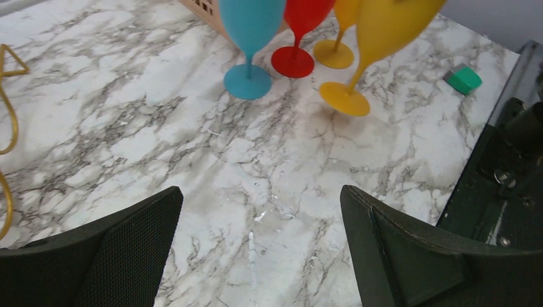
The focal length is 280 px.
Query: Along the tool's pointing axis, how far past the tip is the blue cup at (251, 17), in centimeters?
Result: ~22.9 cm
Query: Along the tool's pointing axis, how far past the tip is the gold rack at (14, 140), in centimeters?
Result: ~14.6 cm
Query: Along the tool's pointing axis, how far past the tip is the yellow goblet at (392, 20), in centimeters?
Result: ~19.9 cm
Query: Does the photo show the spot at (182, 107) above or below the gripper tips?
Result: above
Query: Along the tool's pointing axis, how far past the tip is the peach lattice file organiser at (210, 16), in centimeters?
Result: ~41.3 cm
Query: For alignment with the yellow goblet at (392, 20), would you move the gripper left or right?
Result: right
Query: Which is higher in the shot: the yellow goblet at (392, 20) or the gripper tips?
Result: the yellow goblet at (392, 20)
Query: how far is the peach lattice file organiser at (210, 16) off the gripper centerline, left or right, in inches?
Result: 3.9 in left
